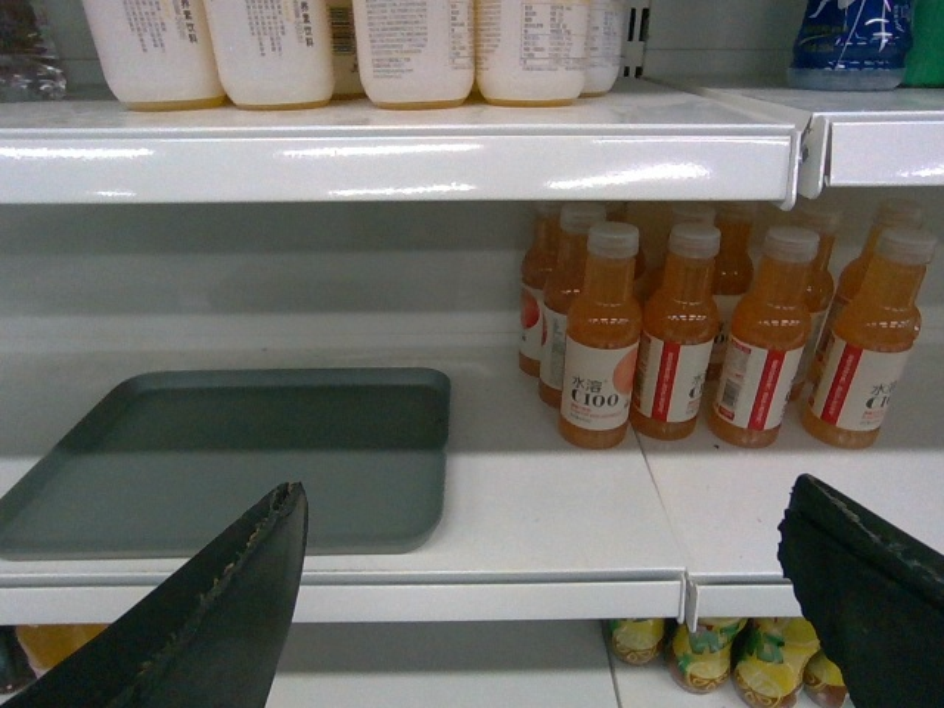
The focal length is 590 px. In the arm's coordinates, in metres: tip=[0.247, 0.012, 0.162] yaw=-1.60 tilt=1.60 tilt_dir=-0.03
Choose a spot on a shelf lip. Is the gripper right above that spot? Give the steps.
Shelf lip: pixel (486, 599)
Where the gripper would land: below the picture
Error right in the picture: about -0.008 m
Error up in the picture: about 0.202 m
Picture right, in the arm's axes = (cos(yaw), sin(yaw)) = (cos(-1.60), sin(-1.60)) = (-0.029, -1.000)
Picture up, in the arm's axes = (-sin(yaw), cos(yaw)) = (1.000, -0.029)
Move = error right * picture right + error up * picture up = -0.008 * (-0.029, -1.000) + 0.202 * (1.000, -0.029) = (0.202, 0.002) m
Target = tip + move = (0.247, 0.012) + (0.202, 0.002) = (0.449, 0.014) m
Distance to move = sqrt(0.202^2 + 0.002^2) = 0.202 m
Lined up (within 0.02 m)? 0.202 >= 0.02, so no
